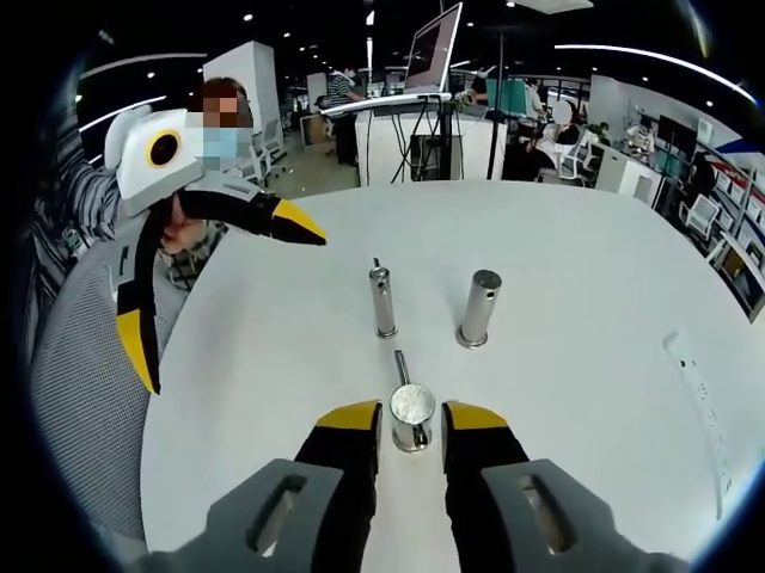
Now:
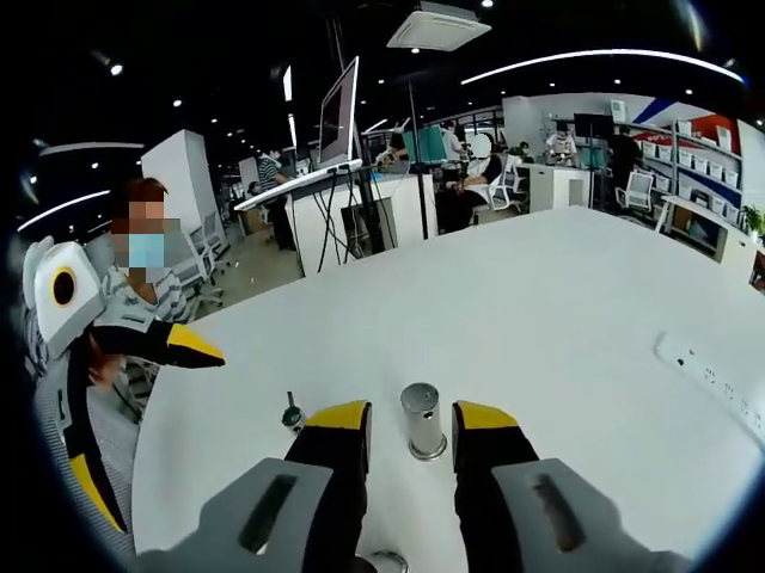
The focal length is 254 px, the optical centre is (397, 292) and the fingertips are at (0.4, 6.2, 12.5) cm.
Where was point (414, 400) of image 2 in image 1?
[484, 278]
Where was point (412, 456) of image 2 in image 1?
[457, 342]
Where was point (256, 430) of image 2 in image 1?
[310, 316]
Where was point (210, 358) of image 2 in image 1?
[312, 236]
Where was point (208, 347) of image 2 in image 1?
[312, 225]
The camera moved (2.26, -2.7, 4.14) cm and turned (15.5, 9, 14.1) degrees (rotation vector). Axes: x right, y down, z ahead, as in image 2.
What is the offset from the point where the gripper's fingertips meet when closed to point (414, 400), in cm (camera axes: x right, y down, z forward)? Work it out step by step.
In image 1: (484, 278)
Lens distortion: too large to triangulate
Depth by eye ≈ 11.8 cm
Right of the camera ≈ 0.8 cm
Down from the camera ≈ 5.4 cm
From the fingertips = (right, down, depth) − fingertips = (0.8, 5.4, 11.8) − (0.4, 6.2, 12.5) = (0.4, -0.8, -0.7) cm
Is that point where the fingertips would close? yes
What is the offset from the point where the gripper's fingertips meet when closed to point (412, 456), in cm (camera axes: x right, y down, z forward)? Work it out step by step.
In image 1: (457, 342)
Lens distortion: too large to triangulate
Depth by eye ≈ 14.5 cm
Right of the camera ≈ 1.0 cm
Down from the camera ≈ 11.1 cm
From the fingertips = (right, down, depth) − fingertips = (1.0, 11.1, 14.5) − (0.4, 6.2, 12.5) = (0.6, 4.9, 2.0) cm
Is that point where the fingertips would close? no
